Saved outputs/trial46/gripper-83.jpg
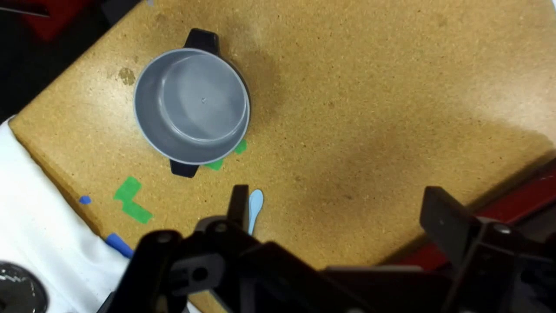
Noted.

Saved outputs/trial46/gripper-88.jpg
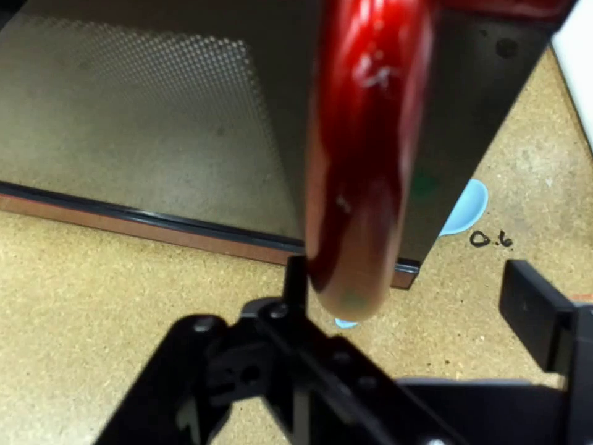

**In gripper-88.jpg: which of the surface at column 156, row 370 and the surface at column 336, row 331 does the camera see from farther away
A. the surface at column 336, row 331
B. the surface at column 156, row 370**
A

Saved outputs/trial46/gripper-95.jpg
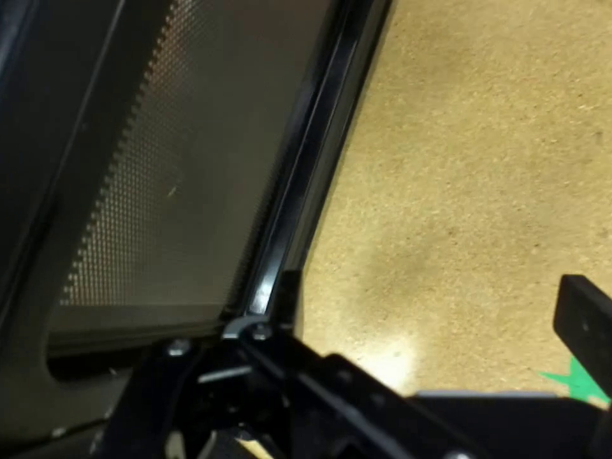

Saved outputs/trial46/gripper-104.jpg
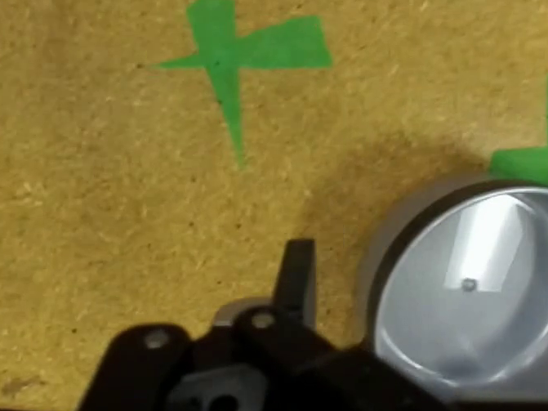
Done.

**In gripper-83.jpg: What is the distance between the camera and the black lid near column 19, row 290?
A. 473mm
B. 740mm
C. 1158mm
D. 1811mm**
A

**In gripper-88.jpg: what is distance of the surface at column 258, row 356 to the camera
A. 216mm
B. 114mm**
B

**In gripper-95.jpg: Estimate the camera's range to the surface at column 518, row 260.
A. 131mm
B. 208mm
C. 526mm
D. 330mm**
D

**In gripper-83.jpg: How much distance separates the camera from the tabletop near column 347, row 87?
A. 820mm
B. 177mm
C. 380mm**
C

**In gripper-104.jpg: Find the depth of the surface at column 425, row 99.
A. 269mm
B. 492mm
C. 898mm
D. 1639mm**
A

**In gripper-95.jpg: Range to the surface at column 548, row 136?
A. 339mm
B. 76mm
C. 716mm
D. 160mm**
A

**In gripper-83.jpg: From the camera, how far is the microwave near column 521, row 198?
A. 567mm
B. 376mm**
B

